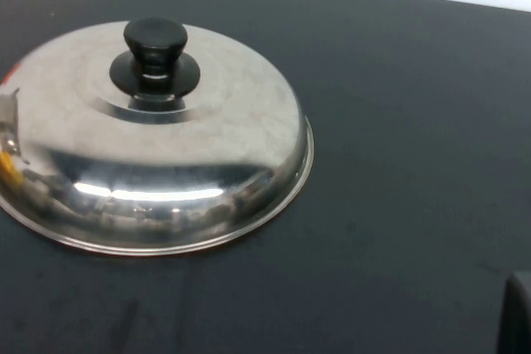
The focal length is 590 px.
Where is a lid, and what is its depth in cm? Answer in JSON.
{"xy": [149, 138], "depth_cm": 35.1}
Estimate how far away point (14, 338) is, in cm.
28.3
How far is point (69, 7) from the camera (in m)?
0.503
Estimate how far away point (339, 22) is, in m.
0.583
